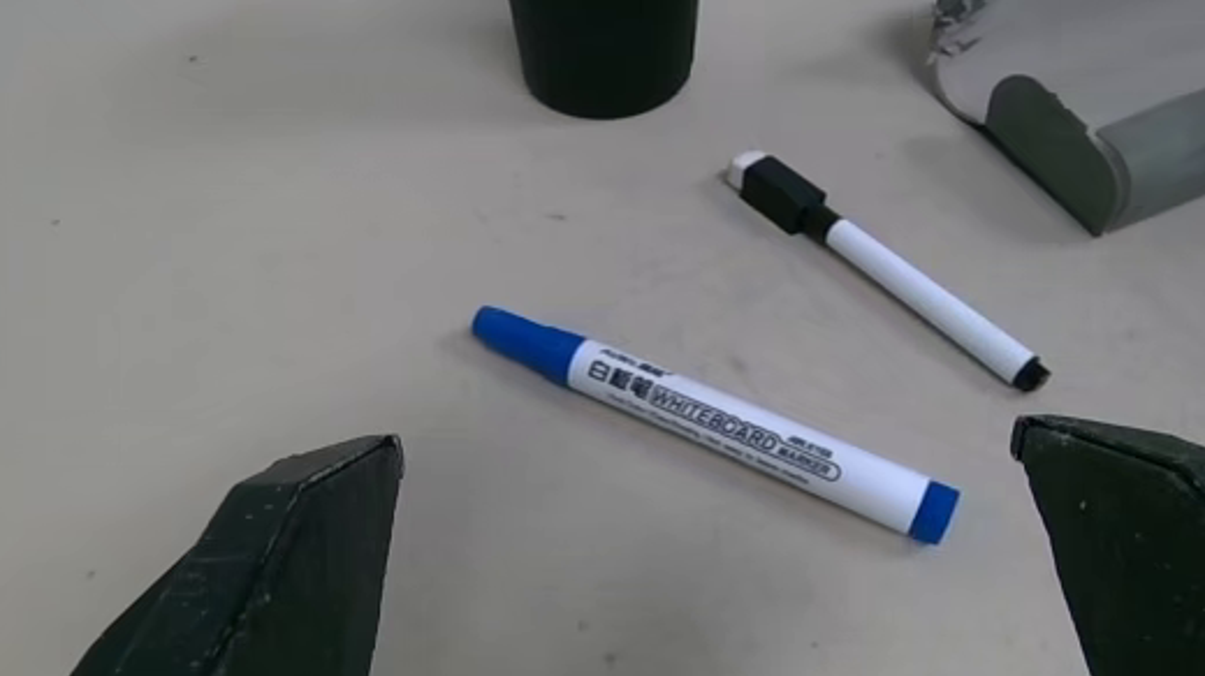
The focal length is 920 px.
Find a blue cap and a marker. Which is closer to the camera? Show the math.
Blue cap: pixel (536, 346), depth ≈ 19.6 cm
Marker: pixel (814, 461), depth ≈ 17.4 cm
Depths: 17.4 < 19.6
Closer: marker
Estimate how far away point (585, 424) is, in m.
0.192
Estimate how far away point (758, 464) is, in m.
0.180
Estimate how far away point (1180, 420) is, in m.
0.187
